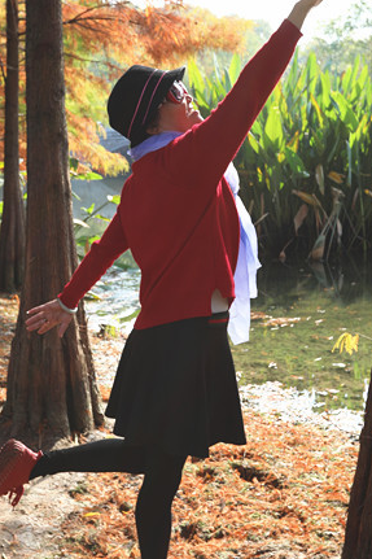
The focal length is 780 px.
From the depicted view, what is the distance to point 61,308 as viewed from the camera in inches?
97.3

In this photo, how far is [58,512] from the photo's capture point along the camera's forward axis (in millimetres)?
3183

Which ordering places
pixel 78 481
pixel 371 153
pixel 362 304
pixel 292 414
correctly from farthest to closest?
pixel 371 153, pixel 362 304, pixel 292 414, pixel 78 481

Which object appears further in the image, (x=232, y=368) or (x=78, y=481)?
(x=78, y=481)

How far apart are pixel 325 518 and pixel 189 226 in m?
1.56

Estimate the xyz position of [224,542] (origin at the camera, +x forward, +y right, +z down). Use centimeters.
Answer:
(291, 14, 97)

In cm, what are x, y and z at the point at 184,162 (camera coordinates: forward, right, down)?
(197, 0, -30)

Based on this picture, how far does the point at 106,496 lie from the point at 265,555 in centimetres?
90

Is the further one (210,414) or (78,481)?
(78,481)

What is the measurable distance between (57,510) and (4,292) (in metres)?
5.75

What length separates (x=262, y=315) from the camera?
7781 mm

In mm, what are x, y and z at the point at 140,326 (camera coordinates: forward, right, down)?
(2171, -126, 129)

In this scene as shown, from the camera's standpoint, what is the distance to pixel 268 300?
28.5 feet

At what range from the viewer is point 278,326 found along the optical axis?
23.8ft

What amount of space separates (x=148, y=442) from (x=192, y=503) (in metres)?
1.23

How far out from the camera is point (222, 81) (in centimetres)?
1267

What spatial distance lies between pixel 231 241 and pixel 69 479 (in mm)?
1790

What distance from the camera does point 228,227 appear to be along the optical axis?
2215 mm

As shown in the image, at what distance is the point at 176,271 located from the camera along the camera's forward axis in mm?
2104

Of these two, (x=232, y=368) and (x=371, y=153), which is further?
(x=371, y=153)

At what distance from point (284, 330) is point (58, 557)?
4503 millimetres

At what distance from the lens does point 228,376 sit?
7.22ft

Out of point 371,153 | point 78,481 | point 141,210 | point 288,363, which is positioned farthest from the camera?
point 371,153
